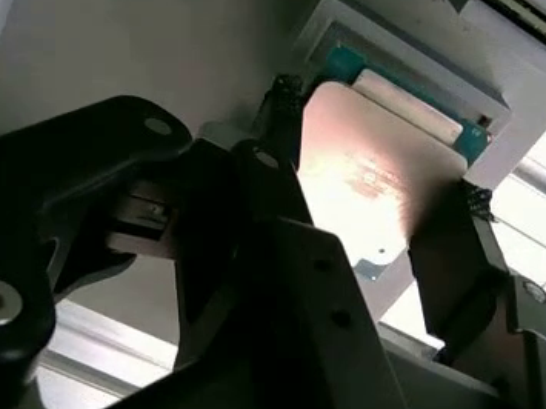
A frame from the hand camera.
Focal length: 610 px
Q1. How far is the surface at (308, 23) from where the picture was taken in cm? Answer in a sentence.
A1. The camera sees the surface at (308, 23) at a depth of 14.6 centimeters.

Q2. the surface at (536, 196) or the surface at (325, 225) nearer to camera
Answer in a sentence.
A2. Depth-wise, of the surface at (536, 196) and the surface at (325, 225), the nearer is the surface at (325, 225).

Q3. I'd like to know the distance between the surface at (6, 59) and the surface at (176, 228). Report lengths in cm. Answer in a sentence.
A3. The real-world distance between the surface at (6, 59) and the surface at (176, 228) is approximately 9.4 centimeters.

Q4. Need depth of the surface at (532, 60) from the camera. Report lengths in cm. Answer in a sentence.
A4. The depth of the surface at (532, 60) is 13.6 centimeters.

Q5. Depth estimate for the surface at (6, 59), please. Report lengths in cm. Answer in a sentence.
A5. The camera's distance to the surface at (6, 59) comes out to 17.1 centimeters.

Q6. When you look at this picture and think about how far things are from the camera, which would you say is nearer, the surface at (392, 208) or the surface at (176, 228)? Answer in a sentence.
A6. From the camera's viewpoint, the closer of the surface at (392, 208) and the surface at (176, 228) is the surface at (176, 228).

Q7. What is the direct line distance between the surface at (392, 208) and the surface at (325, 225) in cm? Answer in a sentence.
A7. In the real scene, the surface at (392, 208) and the surface at (325, 225) are separated by 1.7 centimeters, point to point.

